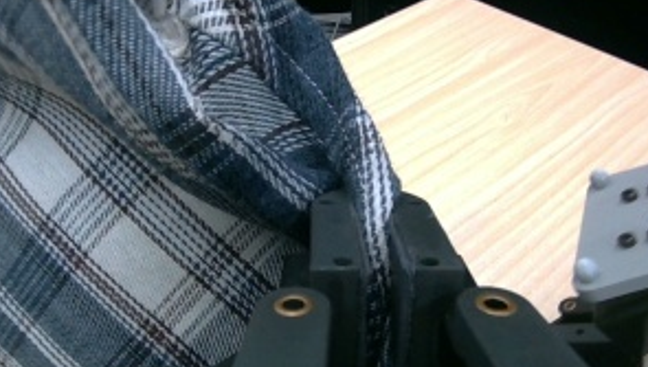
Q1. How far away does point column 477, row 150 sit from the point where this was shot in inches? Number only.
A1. 13.6

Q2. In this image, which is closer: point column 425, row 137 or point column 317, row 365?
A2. point column 317, row 365

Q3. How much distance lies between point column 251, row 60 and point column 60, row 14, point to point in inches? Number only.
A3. 1.5

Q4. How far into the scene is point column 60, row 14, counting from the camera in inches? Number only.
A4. 3.7

